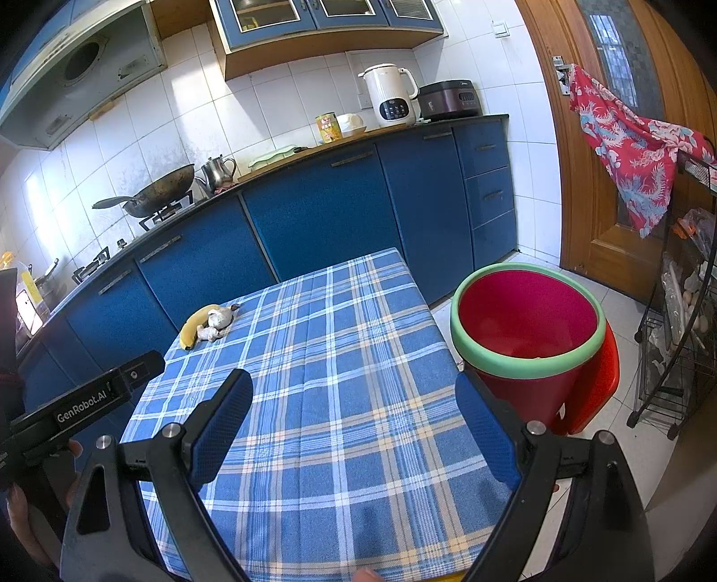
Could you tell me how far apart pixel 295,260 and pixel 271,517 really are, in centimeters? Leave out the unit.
75.0
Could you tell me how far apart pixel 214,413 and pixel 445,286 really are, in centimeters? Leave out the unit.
122.2
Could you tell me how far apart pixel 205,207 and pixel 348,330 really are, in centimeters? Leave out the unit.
58.3
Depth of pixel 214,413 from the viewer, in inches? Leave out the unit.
3.1
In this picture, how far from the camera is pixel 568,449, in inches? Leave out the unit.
2.2
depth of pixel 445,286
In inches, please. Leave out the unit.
47.7
